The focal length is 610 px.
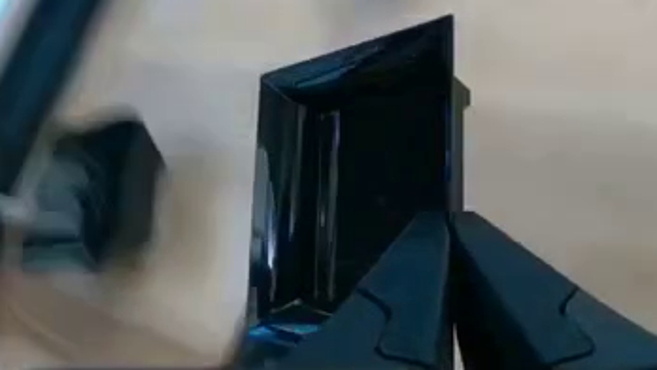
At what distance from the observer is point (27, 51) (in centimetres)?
48.0

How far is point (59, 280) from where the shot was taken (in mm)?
396

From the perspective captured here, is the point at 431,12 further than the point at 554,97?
Yes

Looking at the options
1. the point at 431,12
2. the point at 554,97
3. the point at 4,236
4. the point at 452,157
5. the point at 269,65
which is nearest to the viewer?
the point at 452,157

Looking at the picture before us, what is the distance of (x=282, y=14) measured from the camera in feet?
1.130

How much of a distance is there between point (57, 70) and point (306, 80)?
15.11 inches

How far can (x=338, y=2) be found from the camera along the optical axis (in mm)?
320

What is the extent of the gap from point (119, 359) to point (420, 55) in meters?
0.279

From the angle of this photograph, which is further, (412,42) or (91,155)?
(91,155)

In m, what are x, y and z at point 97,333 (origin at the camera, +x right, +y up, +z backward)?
(-0.125, -0.080, -0.359)

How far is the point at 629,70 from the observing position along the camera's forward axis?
216 millimetres

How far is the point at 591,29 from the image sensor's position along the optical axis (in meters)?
0.230

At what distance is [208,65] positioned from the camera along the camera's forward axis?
37.1 cm

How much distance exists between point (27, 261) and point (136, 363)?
8.7 centimetres

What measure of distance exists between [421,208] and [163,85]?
0.302 m

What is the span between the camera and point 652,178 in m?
0.203

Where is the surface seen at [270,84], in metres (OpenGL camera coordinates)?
(-0.013, 0.024, -0.142)

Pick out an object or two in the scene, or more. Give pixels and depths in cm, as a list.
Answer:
- square plate (355, 167): 13.7 cm
